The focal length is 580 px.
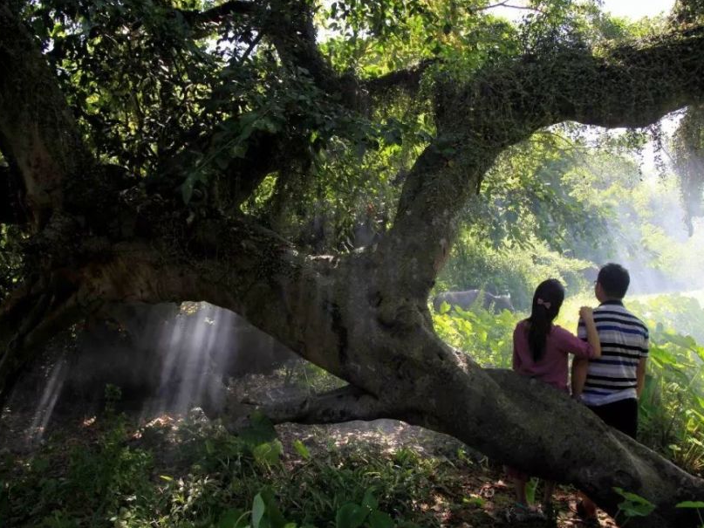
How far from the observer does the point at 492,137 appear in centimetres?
435

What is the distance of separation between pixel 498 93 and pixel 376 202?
6.81 ft

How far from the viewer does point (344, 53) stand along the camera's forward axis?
19.7 feet

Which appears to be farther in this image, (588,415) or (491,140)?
(491,140)

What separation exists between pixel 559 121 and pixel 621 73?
21.5 inches

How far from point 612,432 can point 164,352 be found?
21.2 ft

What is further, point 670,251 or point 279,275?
point 670,251

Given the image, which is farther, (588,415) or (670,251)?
(670,251)

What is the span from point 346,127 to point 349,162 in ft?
4.68

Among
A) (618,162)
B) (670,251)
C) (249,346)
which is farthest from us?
(670,251)

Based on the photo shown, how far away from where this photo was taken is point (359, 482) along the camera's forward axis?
374 cm

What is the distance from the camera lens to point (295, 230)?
6.11 m

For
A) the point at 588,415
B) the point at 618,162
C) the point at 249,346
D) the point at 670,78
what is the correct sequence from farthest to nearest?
the point at 249,346
the point at 618,162
the point at 670,78
the point at 588,415

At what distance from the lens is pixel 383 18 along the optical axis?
4742 mm

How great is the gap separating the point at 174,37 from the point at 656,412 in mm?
4689

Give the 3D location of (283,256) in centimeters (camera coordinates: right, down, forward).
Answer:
(-45, -5, 390)

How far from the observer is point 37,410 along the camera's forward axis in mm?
7858

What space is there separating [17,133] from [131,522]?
2.72m

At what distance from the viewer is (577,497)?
13.3 feet

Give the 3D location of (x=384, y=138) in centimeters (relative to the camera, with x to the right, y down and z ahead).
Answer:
(21, -82, 378)

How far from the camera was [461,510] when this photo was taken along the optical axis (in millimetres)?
3831

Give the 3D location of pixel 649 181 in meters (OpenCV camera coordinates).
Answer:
(13.58, -3.74, 26.41)

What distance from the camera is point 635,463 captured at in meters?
3.20
